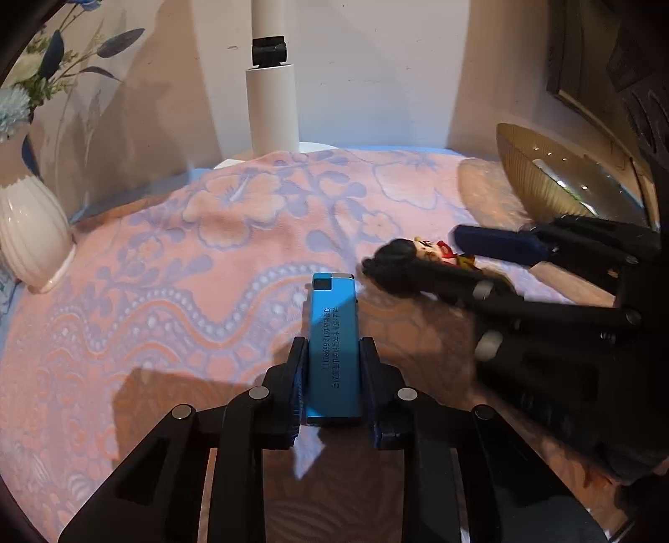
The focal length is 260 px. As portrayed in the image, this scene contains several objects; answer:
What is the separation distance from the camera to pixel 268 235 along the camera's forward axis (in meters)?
0.168

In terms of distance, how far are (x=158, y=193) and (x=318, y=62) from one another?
248 mm

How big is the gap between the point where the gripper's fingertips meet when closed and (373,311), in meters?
0.029

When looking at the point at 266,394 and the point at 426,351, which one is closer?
the point at 266,394

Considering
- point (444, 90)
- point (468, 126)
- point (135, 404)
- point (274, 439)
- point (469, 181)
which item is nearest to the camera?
point (274, 439)

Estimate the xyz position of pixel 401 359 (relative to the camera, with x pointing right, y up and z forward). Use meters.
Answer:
(0.034, -0.040, 0.120)

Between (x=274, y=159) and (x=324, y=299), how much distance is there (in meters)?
0.157

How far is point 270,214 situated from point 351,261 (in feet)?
0.216

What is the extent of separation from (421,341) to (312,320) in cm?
5.8

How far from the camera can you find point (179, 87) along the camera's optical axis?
0.652 ft

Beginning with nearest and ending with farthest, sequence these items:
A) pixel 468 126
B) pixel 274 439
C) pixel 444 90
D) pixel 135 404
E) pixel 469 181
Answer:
pixel 274 439, pixel 135 404, pixel 469 181, pixel 444 90, pixel 468 126

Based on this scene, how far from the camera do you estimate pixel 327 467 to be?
0.286 ft

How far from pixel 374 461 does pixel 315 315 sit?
0.075 m

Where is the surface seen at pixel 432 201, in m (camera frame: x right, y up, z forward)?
(0.089, 0.068, 0.208)

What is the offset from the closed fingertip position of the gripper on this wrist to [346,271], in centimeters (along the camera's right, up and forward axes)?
(0.9, 3.9, 2.5)

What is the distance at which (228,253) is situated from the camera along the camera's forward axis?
0.543ft

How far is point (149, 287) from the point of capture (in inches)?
5.76

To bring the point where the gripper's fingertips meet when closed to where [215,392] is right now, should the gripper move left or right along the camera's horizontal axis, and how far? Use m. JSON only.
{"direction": "left", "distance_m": 0.056}

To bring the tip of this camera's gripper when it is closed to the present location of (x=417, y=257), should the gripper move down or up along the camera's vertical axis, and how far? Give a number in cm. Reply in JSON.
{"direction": "up", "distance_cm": 4.6}

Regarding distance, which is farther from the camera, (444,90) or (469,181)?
(444,90)

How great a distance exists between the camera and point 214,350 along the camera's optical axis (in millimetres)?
122

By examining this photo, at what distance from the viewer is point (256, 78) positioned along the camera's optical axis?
166 millimetres

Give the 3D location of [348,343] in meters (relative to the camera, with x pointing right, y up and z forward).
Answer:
(0.007, -0.030, 0.115)

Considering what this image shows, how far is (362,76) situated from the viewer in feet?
0.786

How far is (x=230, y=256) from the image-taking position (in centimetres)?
16.4

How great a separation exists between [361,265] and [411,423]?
4.16 inches

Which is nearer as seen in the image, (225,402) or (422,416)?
(422,416)
